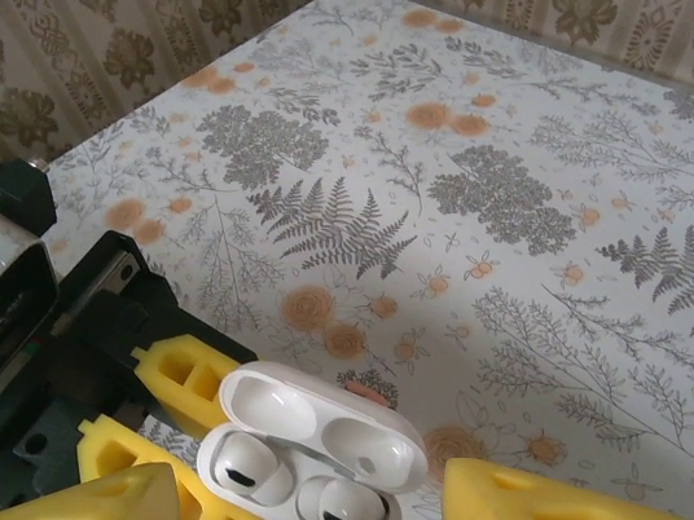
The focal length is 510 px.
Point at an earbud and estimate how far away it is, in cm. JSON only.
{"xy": [250, 470], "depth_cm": 13.3}
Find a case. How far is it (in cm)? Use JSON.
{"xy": [319, 427], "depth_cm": 13.7}
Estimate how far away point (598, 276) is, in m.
0.356
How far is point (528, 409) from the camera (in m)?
0.312
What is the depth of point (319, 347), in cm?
36.3
